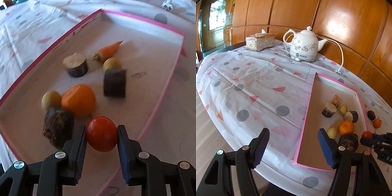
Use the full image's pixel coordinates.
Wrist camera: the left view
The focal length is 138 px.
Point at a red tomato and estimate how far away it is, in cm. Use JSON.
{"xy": [102, 133], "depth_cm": 10.6}
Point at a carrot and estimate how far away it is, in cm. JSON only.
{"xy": [108, 50], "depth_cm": 20.4}
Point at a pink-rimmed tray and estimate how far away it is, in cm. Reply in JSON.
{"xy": [137, 18], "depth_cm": 23.2}
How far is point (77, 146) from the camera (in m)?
0.085
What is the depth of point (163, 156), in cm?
13.6
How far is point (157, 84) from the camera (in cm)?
18.0
